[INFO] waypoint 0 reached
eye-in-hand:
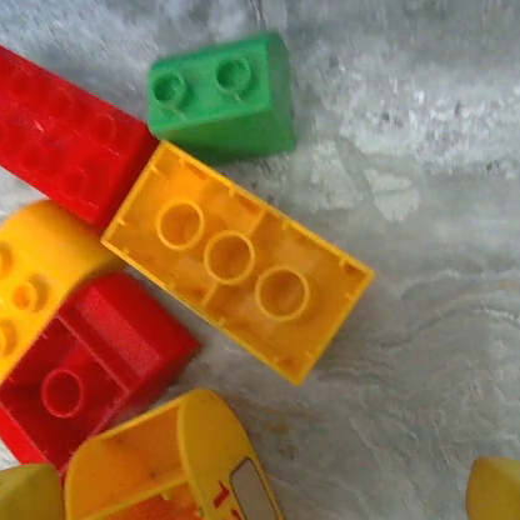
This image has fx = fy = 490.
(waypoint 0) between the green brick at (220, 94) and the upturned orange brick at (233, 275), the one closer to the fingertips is the upturned orange brick.
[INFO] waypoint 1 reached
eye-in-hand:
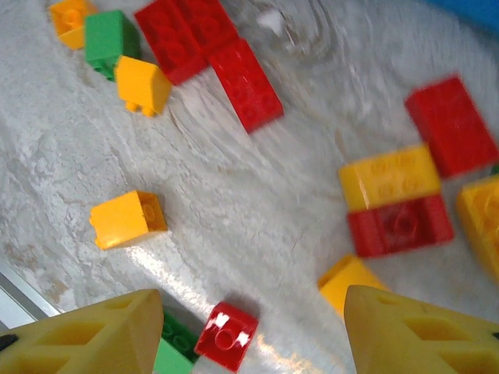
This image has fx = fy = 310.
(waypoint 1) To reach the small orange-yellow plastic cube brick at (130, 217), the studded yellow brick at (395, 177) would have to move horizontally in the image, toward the left.
